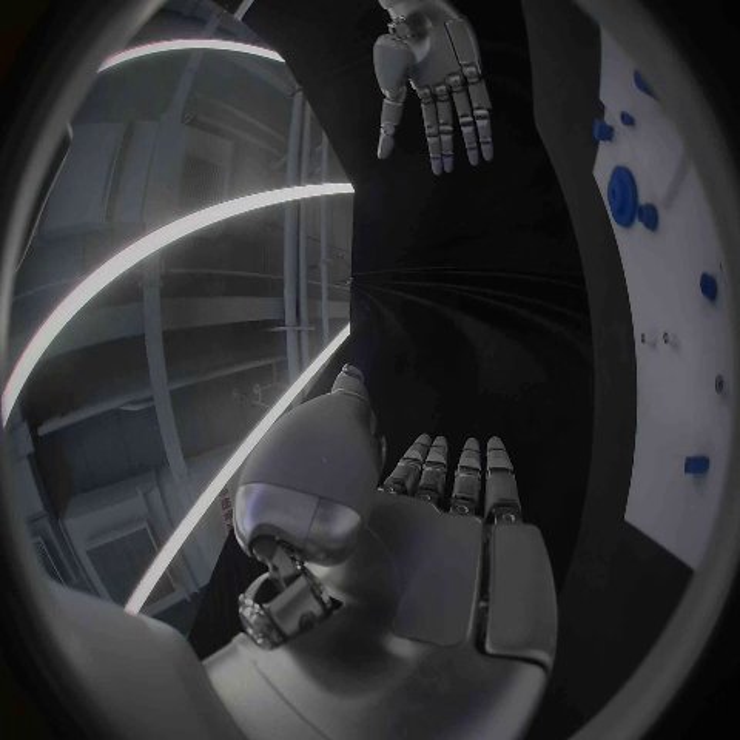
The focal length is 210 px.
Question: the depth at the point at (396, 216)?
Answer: about 117.8 centimetres

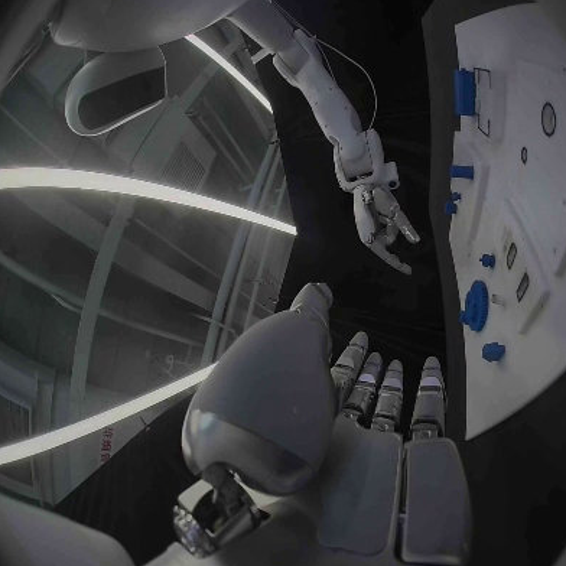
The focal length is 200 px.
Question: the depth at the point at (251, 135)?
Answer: about 272.6 centimetres

